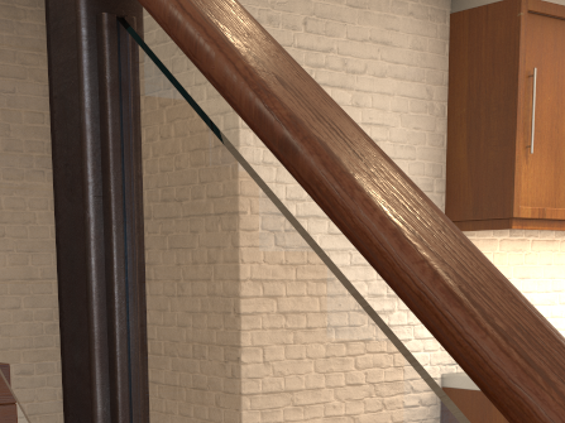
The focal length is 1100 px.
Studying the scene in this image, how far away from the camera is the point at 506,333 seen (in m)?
0.89

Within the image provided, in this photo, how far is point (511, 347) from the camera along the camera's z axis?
87cm

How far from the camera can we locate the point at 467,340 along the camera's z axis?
883mm

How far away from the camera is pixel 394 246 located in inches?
37.7

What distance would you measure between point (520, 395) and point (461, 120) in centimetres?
513

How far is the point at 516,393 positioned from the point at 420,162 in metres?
5.03

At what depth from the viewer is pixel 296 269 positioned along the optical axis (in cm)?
113

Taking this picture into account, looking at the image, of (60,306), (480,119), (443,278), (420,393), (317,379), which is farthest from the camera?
(480,119)

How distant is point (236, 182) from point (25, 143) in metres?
0.50

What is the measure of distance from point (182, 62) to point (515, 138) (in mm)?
1627

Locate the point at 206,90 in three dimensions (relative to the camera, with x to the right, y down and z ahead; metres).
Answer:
(-0.35, -0.53, 5.33)

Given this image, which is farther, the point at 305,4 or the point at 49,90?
the point at 305,4

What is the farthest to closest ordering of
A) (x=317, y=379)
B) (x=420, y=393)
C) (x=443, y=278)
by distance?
(x=317, y=379) > (x=420, y=393) > (x=443, y=278)

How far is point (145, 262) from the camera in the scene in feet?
4.44

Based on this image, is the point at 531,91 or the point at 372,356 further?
the point at 531,91

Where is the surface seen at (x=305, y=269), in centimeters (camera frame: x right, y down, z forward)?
(2, 6, 112)

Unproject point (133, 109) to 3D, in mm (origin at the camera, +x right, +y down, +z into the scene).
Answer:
(-176, -116, 1377)

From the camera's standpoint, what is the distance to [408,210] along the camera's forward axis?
1.01 meters

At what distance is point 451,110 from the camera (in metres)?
5.94

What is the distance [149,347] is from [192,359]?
0.09 metres

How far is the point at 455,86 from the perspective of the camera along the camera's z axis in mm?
5928

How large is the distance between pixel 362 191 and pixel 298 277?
0.15 m

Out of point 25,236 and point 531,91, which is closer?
point 25,236
